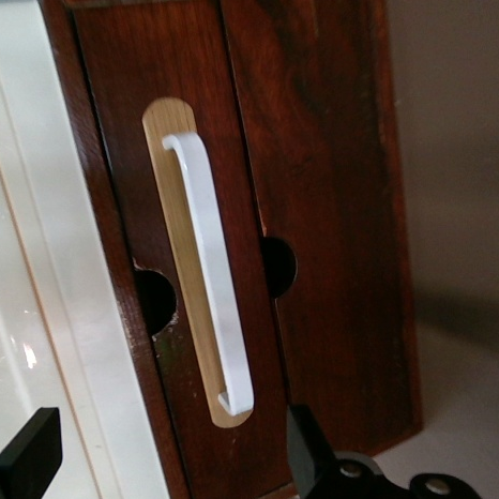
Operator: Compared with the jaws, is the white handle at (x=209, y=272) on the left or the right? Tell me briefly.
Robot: I'm going with right.
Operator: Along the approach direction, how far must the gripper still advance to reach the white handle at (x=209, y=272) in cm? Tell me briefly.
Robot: Something like 6.5 centimetres.
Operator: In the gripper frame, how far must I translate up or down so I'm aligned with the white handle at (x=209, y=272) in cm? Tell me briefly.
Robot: A correction of 3.6 centimetres up.
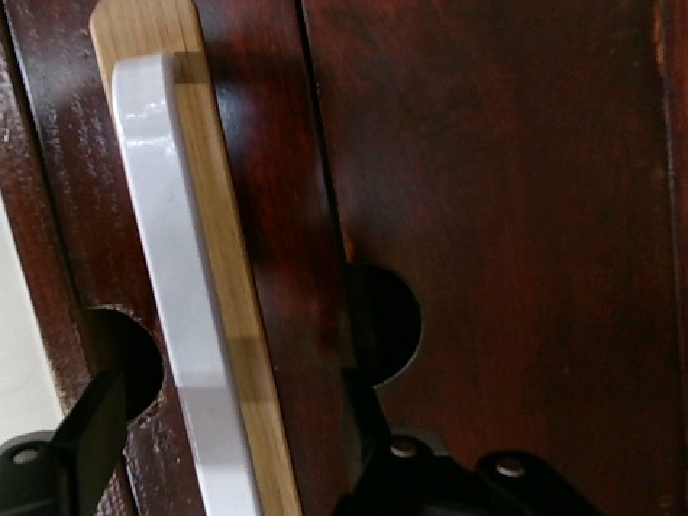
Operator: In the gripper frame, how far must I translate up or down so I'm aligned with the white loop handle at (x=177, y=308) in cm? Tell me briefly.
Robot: A correction of 2.7 centimetres up.
